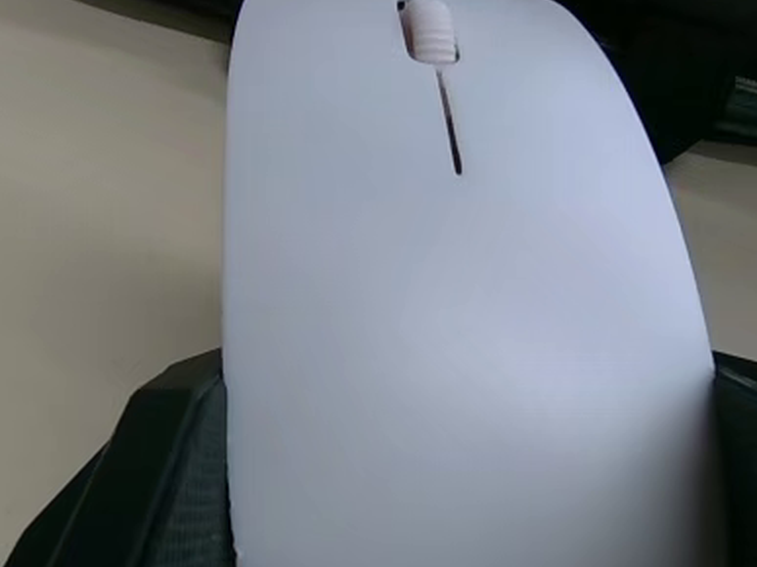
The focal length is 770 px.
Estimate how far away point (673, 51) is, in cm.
25.2
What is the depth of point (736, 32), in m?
0.249
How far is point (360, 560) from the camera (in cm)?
7.2
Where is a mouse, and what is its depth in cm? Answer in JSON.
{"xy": [476, 476], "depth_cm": 7.3}
